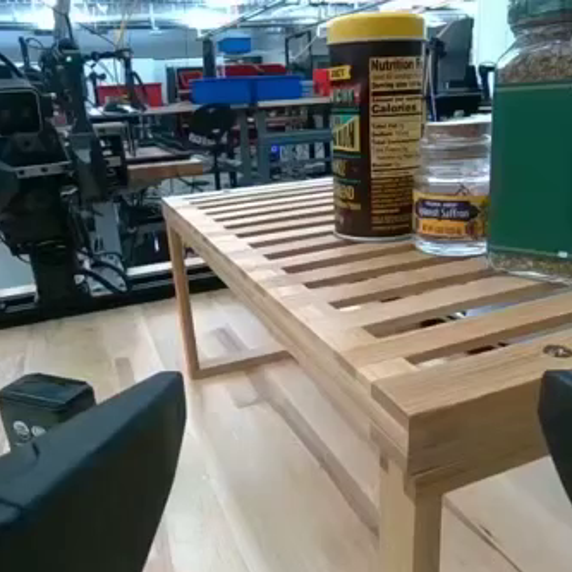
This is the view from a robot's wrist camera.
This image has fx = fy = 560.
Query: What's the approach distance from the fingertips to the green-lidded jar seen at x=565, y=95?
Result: About 108 millimetres, forward only.
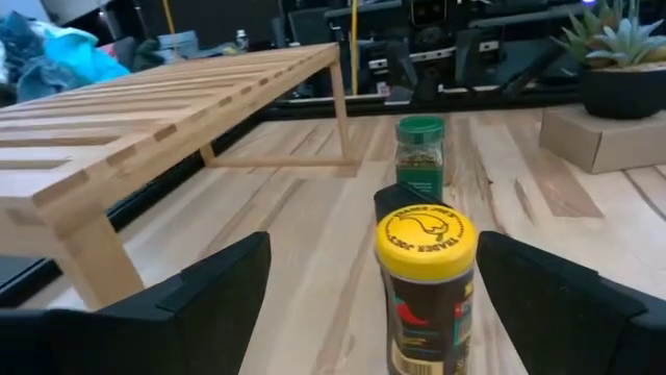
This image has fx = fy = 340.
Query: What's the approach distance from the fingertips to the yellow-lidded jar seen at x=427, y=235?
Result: About 46 millimetres, forward only.
